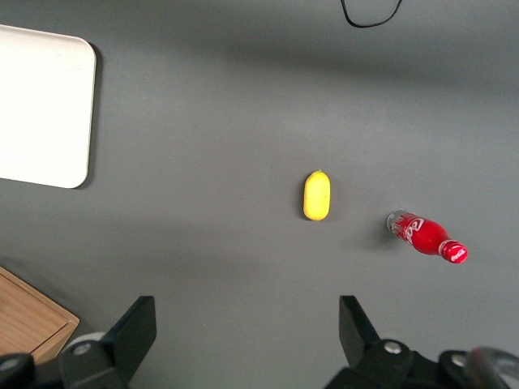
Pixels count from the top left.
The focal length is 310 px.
Operator: Give the 3D coordinates of the bottle relative to the camera origin, in cm, with the axis convention x right, y down, z forward.
Robot: (23.7, 5.8, 45.6)
